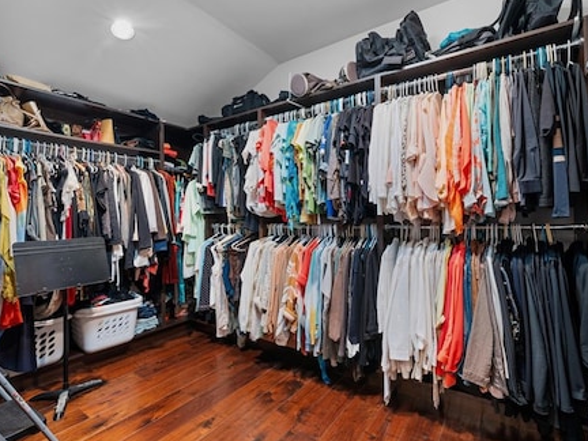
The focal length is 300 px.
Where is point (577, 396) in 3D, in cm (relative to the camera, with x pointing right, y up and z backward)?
(123, -76, -120)

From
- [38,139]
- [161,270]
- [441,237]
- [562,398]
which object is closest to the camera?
[562,398]

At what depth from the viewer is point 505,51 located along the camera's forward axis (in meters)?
1.52

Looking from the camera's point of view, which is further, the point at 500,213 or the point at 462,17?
the point at 462,17

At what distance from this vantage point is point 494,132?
136 cm

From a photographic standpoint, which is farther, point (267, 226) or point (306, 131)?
point (267, 226)

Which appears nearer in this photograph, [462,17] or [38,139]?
[462,17]

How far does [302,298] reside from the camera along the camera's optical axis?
203cm

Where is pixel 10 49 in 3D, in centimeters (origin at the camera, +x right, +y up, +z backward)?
(-193, 119, -223)

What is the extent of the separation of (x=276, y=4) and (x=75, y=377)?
3.09m

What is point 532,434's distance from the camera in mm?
1491

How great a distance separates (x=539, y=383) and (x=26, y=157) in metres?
3.36

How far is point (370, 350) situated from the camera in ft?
6.04

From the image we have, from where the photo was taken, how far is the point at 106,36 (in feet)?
7.64

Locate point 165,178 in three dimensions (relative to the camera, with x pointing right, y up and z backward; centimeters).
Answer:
(-119, 40, -297)

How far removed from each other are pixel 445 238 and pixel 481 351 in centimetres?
65

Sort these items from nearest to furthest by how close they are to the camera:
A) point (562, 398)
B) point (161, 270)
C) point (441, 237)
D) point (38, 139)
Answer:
point (562, 398), point (441, 237), point (38, 139), point (161, 270)

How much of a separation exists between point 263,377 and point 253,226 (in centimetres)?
111

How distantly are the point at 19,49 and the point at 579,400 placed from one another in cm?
389

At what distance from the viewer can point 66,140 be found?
2573 mm

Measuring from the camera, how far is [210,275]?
2683 mm

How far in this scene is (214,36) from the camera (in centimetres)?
254

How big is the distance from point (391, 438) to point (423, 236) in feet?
3.81
